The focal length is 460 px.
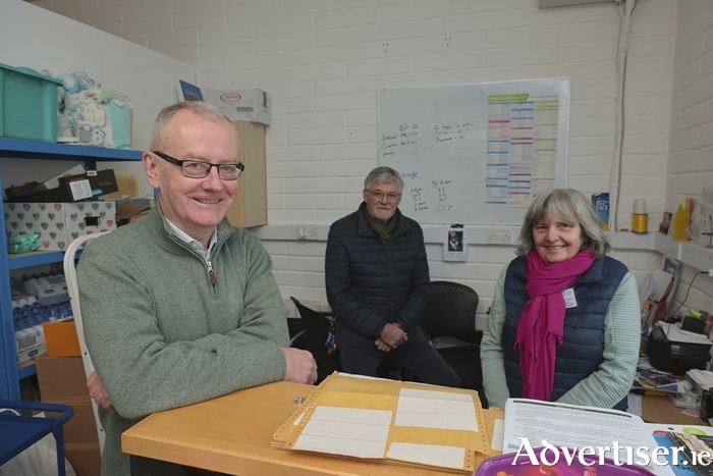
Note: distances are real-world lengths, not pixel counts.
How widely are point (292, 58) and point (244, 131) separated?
683mm

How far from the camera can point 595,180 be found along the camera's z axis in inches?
118

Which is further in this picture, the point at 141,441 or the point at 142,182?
the point at 142,182

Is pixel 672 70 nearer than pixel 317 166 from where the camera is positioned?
Yes

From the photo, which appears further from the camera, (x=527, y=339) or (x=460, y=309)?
(x=460, y=309)

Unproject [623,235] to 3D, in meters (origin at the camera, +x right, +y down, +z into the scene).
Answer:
(1.69, -0.01, 2.93)

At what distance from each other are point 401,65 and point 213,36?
1.52 metres

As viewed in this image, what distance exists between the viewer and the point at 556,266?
5.51 feet

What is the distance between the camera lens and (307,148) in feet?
11.6

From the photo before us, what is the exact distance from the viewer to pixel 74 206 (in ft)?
6.93

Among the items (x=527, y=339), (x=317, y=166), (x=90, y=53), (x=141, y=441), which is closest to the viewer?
(x=141, y=441)

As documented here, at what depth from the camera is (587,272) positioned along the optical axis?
5.40 feet

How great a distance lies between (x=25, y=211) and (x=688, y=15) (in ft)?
11.7

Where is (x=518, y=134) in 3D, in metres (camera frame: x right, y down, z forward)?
(1.08, -0.69, 3.09)

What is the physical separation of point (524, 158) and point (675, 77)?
0.95 metres

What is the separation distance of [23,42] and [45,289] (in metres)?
1.27

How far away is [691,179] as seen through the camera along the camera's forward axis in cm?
249

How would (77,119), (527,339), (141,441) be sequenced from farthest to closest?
(77,119), (527,339), (141,441)

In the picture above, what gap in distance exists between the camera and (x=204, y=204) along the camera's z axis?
124cm

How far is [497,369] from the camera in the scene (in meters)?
1.86

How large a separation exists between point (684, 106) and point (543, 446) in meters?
2.62

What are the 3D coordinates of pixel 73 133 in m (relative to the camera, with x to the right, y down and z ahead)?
(-1.32, -0.49, 2.16)

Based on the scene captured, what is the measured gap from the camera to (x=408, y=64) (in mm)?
3250
